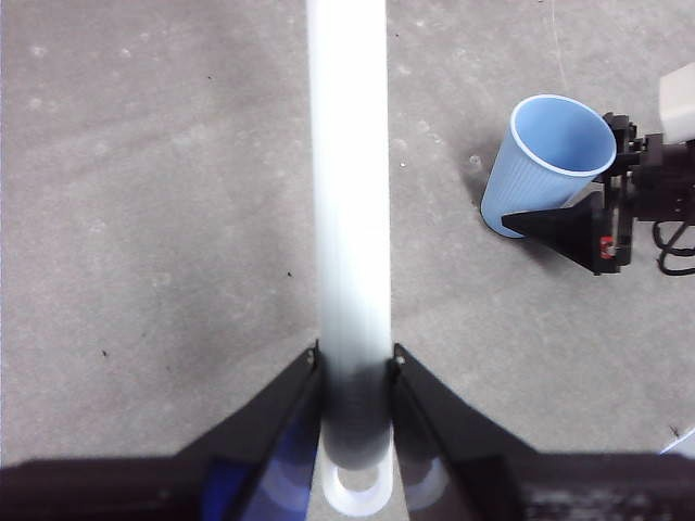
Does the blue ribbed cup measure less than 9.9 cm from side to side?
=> yes
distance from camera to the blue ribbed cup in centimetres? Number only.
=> 44.2
